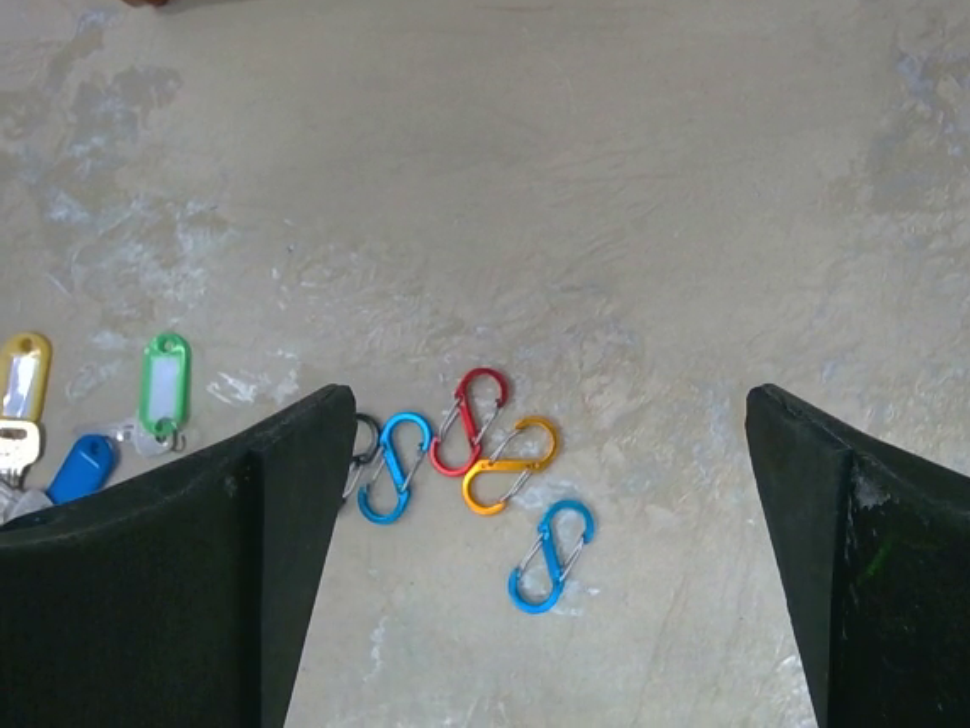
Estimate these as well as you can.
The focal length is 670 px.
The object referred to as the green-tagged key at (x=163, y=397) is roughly 5.0 centimetres long.
